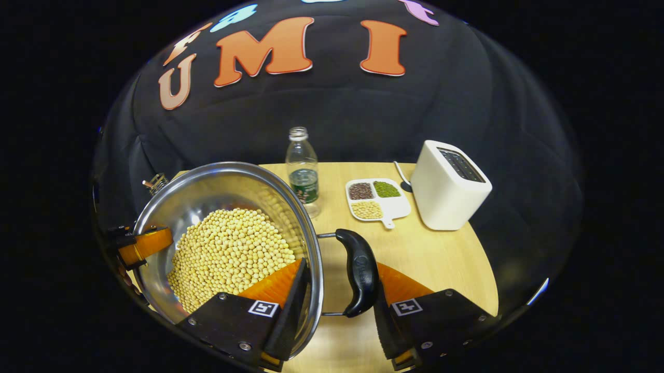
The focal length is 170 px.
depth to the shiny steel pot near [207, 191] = 0.176 meters
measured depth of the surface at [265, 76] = 0.365 meters
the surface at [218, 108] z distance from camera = 0.396 meters
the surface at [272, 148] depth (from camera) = 0.573 meters
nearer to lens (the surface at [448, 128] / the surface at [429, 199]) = the surface at [429, 199]
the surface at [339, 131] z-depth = 0.552 meters
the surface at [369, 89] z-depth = 0.440 meters
